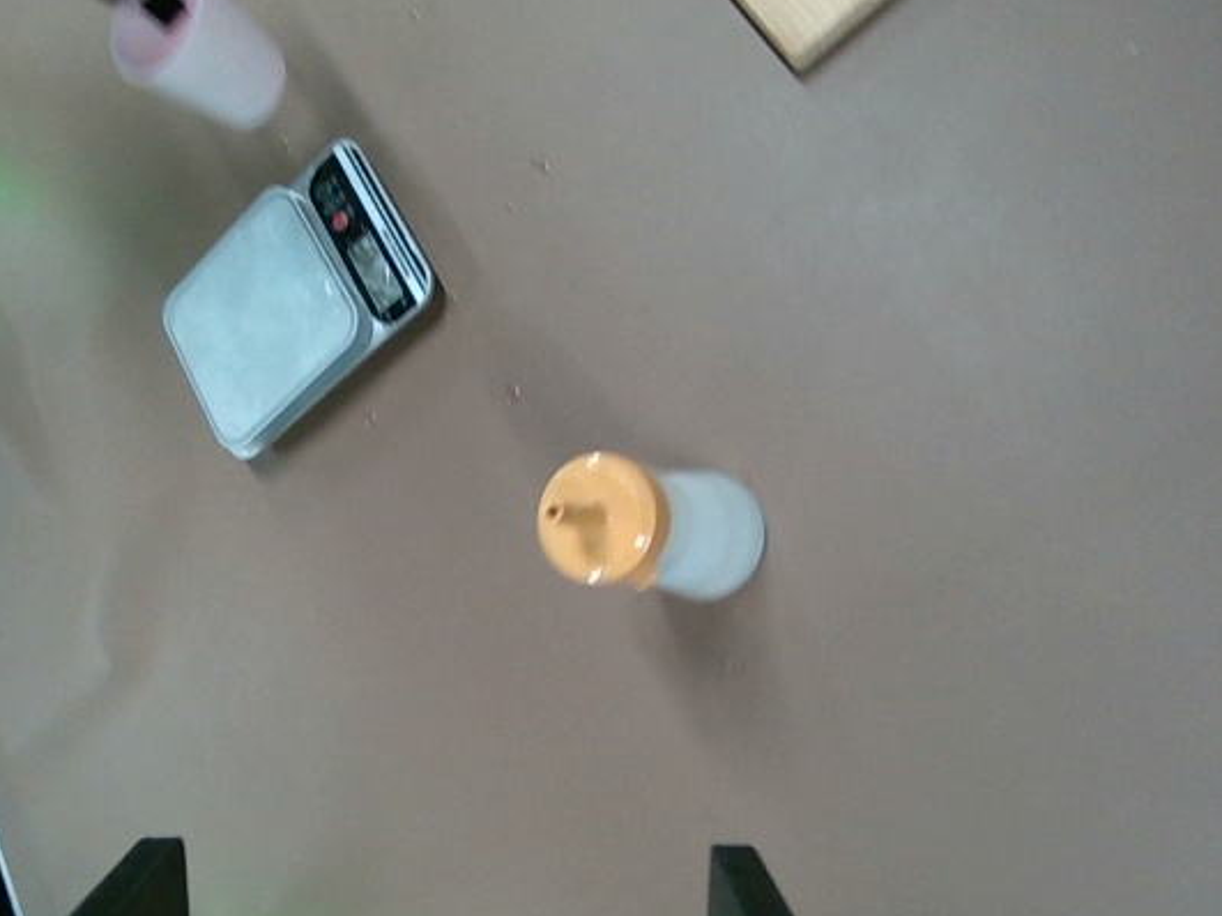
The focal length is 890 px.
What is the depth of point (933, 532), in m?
0.45
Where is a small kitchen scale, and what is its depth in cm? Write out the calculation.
Location: (311, 281)
Edge pixels: (193, 383), (395, 205)
Size in the image = √((395 − 193)² + (383 − 205)²) = 269 px
True size ≈ 19.7 cm
Depth = focal length × true size / size in the image = 890 × 19.7 / 269 = 65.2 cm
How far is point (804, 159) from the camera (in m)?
0.49
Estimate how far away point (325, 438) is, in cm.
64.1
